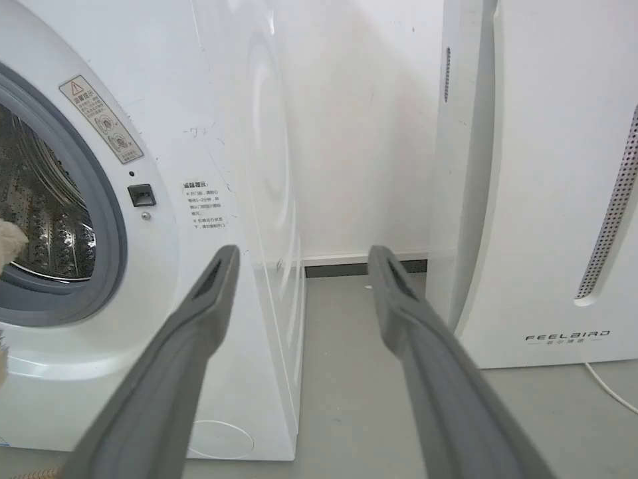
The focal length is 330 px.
**Question:** Tell me how far into the scene the porthole at 40,200 sits, measured from the camera. Round it. Write numbers in words.
**Answer:** Sixty-two centimetres

**Question:** How far off is the point at 111,59 from whoever took this picture? Round it. Write numbers in words.
**Answer:** Twenty-three centimetres

**Question:** camera to the point at 550,304 distance pls
Round it. Write numbers in words.
**Answer:** Fifty-five centimetres

**Question:** For this image, determine the depth of the point at 362,28. Round it. Write numbers in words.
**Answer:** Sixty-six centimetres

**Question:** Based on this photo, what's the distance between the point at 38,451 and the porthole at 40,200? Round it. Write numbers in words.
**Answer:** Forty-nine centimetres

